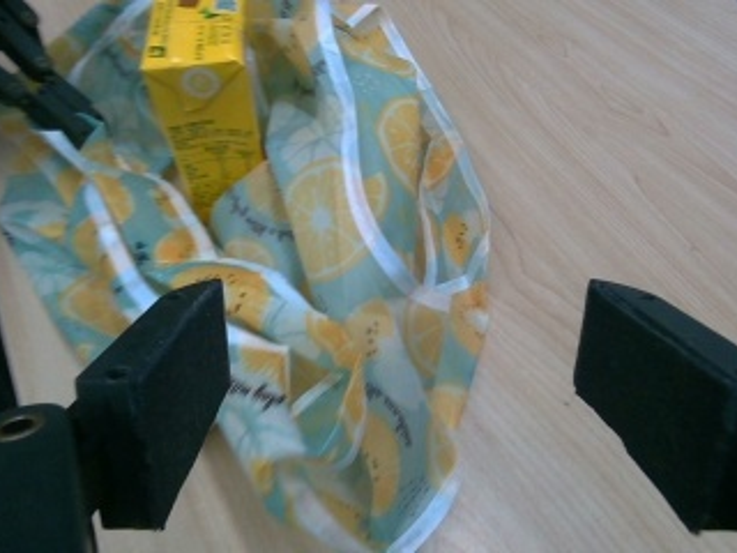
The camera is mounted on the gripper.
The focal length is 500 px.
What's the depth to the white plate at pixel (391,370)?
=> I can't find the white plate in this picture.
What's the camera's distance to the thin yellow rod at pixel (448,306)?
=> I can't spot any thin yellow rod.
